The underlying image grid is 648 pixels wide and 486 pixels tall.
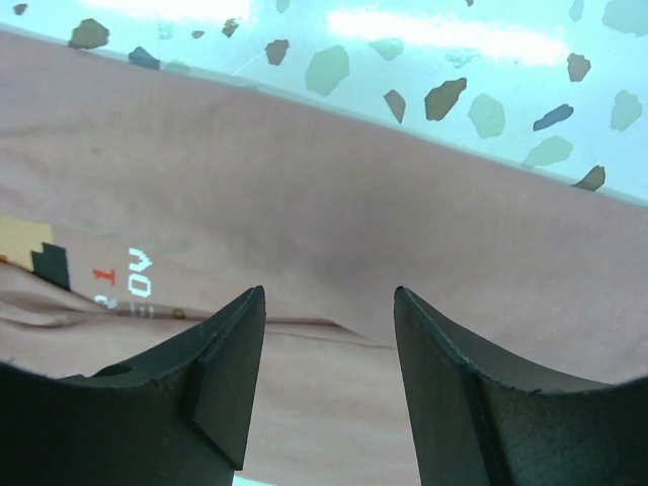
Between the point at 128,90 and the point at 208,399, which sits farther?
the point at 128,90

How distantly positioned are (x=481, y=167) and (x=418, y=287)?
0.213 ft

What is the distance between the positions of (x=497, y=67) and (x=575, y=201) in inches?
2.74

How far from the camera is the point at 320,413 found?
9.50 inches

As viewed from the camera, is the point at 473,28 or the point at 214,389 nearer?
the point at 214,389

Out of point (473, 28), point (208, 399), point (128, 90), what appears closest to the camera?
point (208, 399)

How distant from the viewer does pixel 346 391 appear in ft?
0.762

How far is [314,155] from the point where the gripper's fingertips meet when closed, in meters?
0.067

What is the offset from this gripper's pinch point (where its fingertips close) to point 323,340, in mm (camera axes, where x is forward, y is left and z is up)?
(70, 3, -32)

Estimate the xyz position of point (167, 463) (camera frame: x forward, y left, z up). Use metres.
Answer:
(0.067, 0.028, -0.036)

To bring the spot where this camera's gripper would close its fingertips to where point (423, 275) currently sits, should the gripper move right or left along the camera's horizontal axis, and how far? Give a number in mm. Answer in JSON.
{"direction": "right", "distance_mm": 47}

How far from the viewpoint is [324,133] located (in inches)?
6.90

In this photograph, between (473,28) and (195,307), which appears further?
(195,307)

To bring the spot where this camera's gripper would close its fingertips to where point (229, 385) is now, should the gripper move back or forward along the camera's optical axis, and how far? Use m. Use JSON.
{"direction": "back", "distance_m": 0.051}

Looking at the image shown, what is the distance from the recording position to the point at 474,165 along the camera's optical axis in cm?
17.5

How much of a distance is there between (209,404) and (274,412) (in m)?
0.176

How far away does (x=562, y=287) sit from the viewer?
0.194 m

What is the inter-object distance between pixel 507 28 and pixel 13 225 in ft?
0.832

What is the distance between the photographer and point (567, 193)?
0.176 m

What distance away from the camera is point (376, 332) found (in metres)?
0.214

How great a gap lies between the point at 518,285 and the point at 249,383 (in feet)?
0.461

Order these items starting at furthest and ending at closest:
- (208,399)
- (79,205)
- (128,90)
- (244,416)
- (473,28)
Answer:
(79,205) → (128,90) → (473,28) → (244,416) → (208,399)

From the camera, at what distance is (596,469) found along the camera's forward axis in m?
0.041

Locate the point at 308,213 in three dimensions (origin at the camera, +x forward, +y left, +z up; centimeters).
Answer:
(19.0, 1.1, 1.7)

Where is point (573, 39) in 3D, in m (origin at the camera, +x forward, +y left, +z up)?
(0.153, -0.094, 0.081)

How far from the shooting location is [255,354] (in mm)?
131

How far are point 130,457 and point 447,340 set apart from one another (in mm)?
67
